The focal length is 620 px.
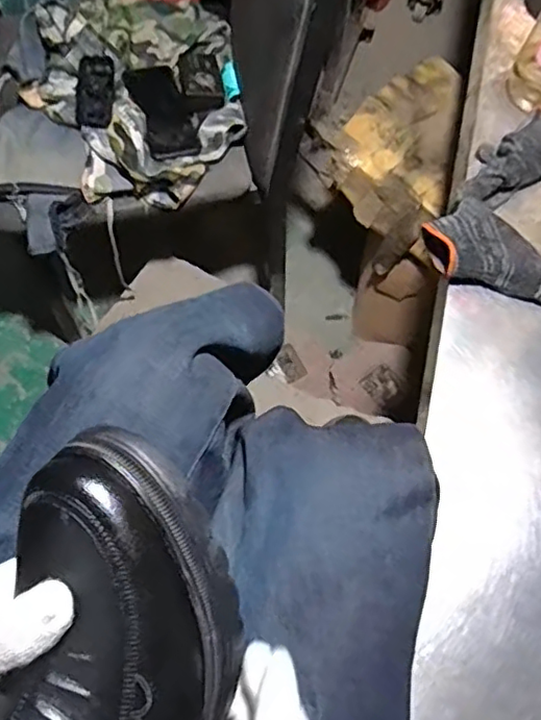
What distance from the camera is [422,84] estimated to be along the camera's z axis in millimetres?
1136

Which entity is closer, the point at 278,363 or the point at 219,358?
the point at 219,358

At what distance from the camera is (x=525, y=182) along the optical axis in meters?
0.661

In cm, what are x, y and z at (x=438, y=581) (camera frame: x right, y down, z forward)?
(14.4, 19.1, 51.6)

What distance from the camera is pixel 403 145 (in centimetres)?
104.6

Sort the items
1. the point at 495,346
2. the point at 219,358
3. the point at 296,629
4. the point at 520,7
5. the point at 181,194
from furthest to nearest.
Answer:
the point at 181,194
the point at 520,7
the point at 495,346
the point at 219,358
the point at 296,629

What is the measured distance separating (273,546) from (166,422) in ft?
0.363

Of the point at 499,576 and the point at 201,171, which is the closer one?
the point at 499,576

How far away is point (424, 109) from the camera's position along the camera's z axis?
108.5 cm

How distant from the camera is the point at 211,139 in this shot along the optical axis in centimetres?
98.1

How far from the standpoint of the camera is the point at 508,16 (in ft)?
2.580

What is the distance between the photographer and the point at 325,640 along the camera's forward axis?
0.371 meters

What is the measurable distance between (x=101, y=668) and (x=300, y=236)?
1282mm

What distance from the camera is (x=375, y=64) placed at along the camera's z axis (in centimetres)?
189.6

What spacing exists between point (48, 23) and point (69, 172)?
0.293m

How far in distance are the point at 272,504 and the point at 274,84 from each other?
64.7 centimetres

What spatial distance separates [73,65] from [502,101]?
63.2cm

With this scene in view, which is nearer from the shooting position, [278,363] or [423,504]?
[423,504]

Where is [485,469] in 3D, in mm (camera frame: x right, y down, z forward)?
(198, 101, 559)

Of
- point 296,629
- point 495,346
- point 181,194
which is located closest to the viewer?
point 296,629

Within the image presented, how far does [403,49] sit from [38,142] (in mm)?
1318

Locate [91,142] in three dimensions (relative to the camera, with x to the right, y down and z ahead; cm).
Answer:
(-27.0, -32.6, 95.5)

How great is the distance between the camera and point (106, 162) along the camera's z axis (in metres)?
0.957
